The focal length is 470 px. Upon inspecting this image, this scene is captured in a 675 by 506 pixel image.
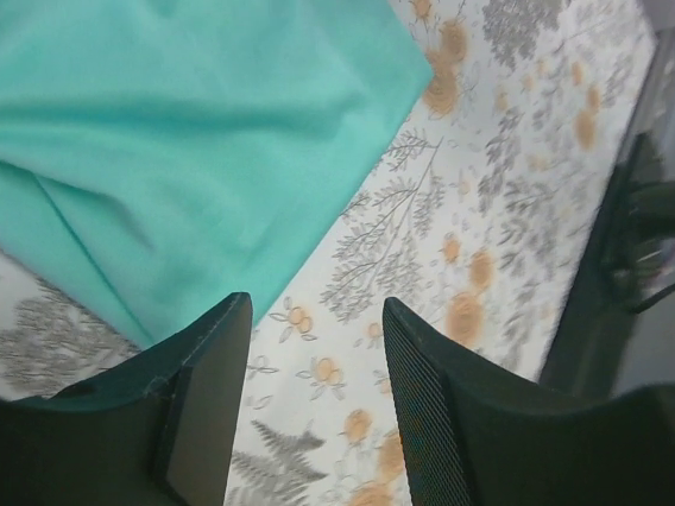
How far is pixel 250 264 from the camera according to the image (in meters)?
0.238

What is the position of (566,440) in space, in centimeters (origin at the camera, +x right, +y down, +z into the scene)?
(2.2, 1.8, 4.6)

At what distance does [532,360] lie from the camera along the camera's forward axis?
398 mm

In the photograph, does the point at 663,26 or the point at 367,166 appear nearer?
the point at 367,166

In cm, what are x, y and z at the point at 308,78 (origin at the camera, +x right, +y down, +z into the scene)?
(-1.6, -9.5, 25.4)

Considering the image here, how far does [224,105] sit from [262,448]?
0.174 metres

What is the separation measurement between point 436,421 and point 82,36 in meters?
0.207

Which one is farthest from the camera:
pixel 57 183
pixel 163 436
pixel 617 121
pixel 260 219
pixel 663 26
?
pixel 663 26

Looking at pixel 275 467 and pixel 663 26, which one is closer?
pixel 275 467

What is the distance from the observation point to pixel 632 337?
522mm

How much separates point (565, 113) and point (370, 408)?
33.8 cm

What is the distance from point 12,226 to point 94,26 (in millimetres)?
92

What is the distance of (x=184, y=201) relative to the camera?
0.710ft

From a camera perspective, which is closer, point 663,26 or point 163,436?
point 163,436

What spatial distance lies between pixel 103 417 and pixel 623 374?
57.1 cm

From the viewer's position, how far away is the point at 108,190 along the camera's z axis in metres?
0.193

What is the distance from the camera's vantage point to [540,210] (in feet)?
1.351

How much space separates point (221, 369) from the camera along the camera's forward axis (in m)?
0.107

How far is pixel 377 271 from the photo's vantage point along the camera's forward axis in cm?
29.2

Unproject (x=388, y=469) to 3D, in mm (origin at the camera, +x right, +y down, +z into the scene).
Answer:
(31, 136, 293)

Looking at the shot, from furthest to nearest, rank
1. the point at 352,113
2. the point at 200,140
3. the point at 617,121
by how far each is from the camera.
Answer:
the point at 617,121
the point at 352,113
the point at 200,140

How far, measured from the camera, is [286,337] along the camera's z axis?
250mm

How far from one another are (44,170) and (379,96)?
197mm
